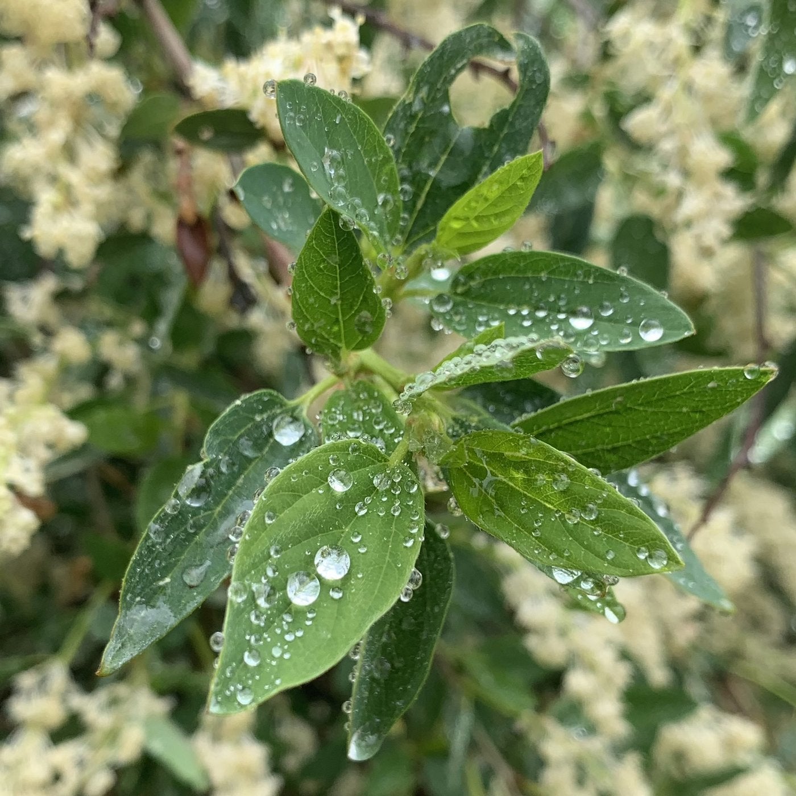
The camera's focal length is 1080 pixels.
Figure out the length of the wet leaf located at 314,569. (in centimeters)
4.2

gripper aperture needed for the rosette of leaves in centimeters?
10.0

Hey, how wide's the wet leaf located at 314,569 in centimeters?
2.2

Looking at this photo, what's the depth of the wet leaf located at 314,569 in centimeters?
15.1

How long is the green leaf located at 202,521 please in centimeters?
5.1

